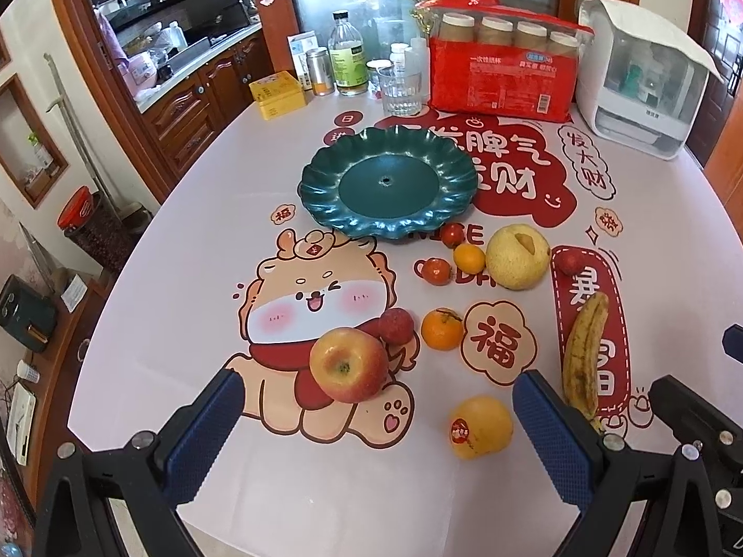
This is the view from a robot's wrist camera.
Q1. Relative to the yellow pear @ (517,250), is steering to the right a move away from or toward it?
Options: toward | away from
A1. toward

Q2. Which appears later when sweeping across the photo from right to left, the yellow pear or the red apple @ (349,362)?
Options: the yellow pear | the red apple
A2. the red apple

